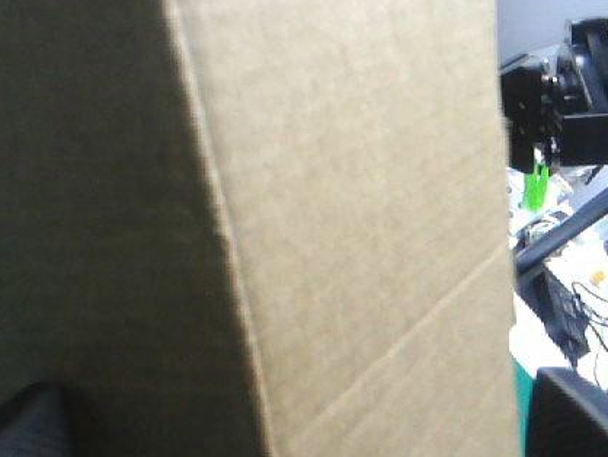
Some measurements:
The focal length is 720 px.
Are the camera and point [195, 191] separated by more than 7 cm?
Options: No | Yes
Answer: Yes
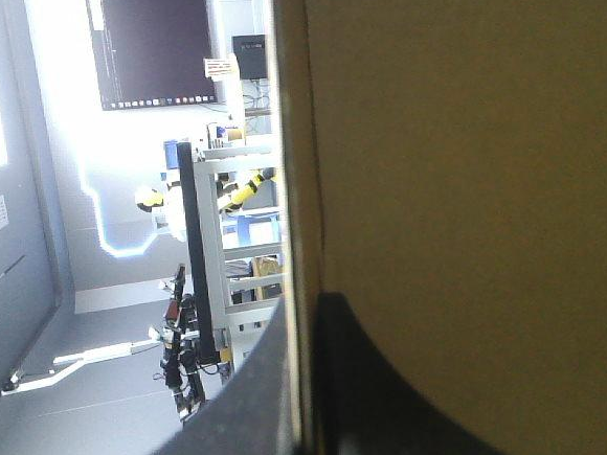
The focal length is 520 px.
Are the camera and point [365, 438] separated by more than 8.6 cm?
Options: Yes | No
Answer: No
